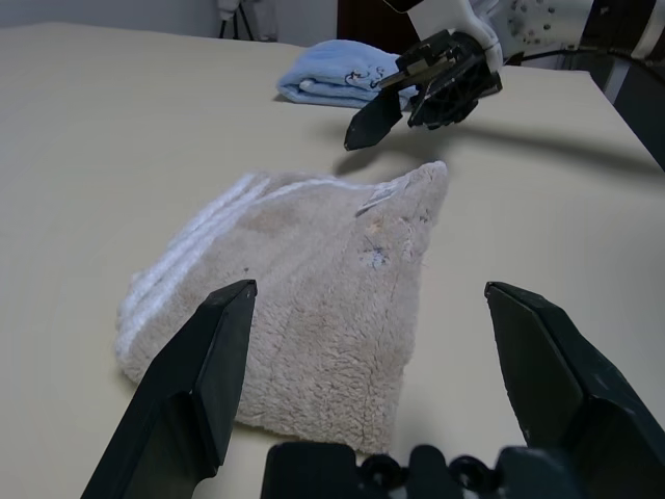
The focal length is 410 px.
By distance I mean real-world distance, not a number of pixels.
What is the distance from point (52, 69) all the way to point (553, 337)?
76.1cm

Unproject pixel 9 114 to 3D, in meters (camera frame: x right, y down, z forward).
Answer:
(-0.352, -0.154, 0.438)

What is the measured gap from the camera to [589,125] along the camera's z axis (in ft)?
1.61

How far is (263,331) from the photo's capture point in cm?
17.1

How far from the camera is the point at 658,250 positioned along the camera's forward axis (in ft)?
0.91

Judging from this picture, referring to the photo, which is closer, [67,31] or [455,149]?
[455,149]

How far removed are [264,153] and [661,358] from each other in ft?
1.06

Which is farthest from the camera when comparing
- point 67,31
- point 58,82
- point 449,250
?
point 67,31

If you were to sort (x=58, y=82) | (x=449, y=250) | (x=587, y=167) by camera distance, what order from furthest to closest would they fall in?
(x=58, y=82) → (x=587, y=167) → (x=449, y=250)

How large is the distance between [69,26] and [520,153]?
40.47 inches

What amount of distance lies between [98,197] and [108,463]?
289 mm

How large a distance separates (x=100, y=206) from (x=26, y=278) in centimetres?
8.2

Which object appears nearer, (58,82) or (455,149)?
(455,149)

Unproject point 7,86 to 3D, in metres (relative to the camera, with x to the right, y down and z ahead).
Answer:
(-0.422, -0.220, 0.523)

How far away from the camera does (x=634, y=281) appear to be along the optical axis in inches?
9.70

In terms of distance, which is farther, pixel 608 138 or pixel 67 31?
pixel 67 31

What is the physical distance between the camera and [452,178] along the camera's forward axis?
353mm

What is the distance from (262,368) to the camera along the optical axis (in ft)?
0.53

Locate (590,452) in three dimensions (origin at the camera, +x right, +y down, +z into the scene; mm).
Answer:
(48, 37, 76)

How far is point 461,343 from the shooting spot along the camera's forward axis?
0.20 meters

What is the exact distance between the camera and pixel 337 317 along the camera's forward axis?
17.0cm

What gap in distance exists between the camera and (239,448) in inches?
6.00

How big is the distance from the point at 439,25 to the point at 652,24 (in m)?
0.15
